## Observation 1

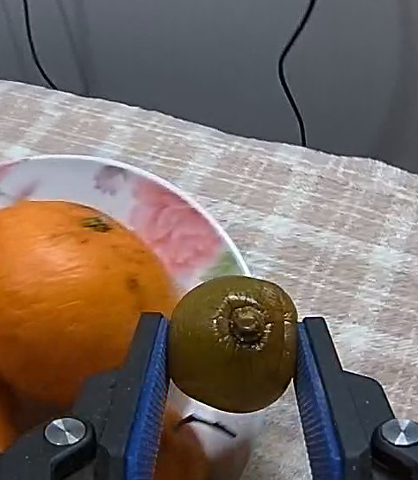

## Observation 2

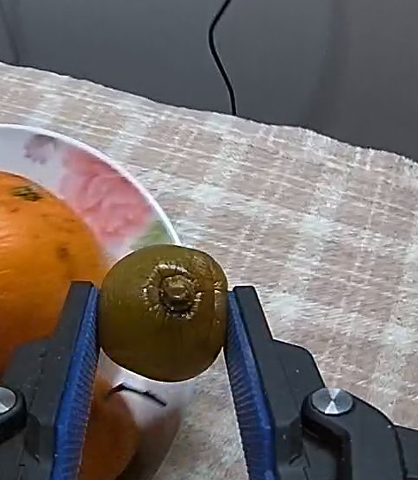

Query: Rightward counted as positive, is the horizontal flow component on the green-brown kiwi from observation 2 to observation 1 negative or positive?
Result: positive
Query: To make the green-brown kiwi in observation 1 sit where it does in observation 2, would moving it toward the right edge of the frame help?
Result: no
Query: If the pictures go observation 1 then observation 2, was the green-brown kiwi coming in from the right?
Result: yes
